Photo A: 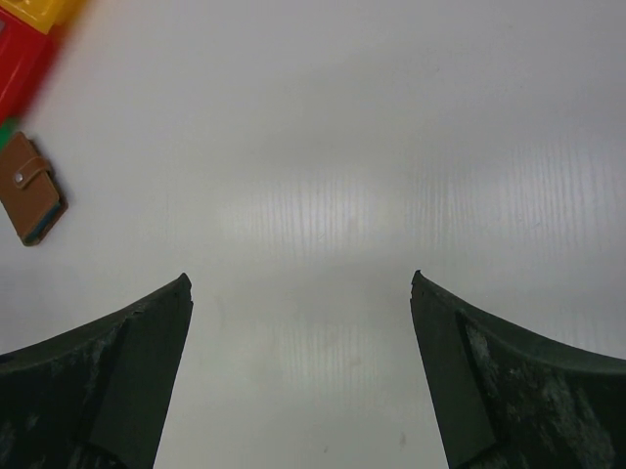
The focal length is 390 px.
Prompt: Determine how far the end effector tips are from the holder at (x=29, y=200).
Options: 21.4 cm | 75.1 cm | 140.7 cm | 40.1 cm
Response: 40.1 cm

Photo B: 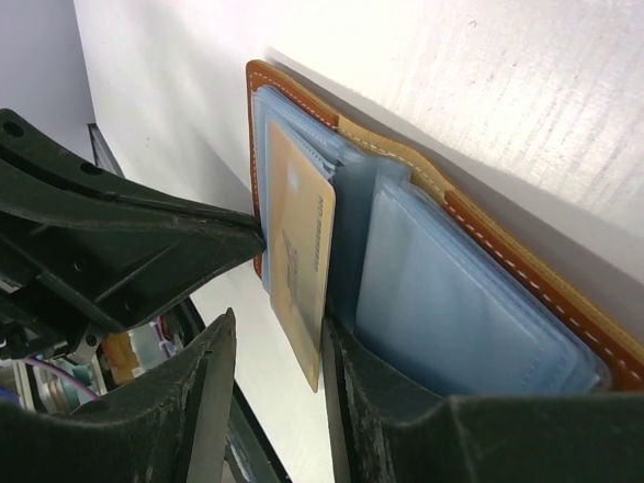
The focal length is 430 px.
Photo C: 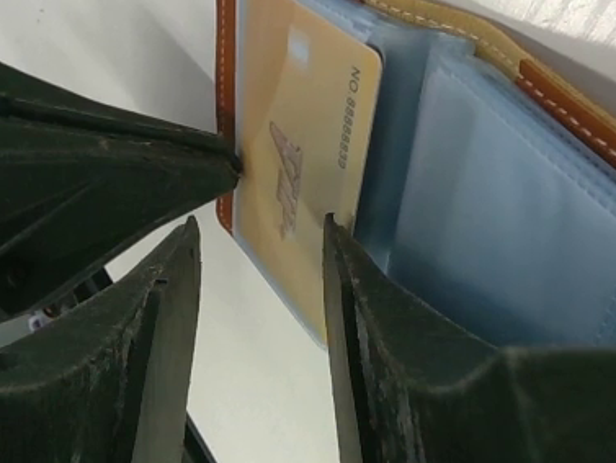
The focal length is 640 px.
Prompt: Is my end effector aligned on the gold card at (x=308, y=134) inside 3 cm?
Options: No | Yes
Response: Yes

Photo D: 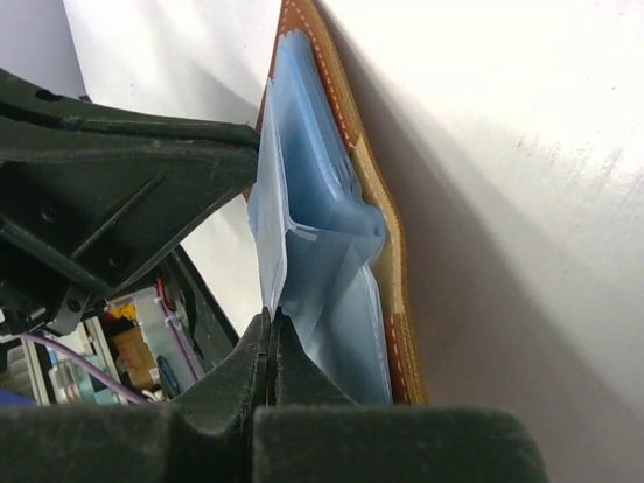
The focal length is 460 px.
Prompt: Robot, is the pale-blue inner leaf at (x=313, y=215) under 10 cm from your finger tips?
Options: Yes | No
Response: Yes

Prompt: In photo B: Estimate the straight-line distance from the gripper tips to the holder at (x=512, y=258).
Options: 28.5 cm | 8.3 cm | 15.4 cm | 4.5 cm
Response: 8.3 cm

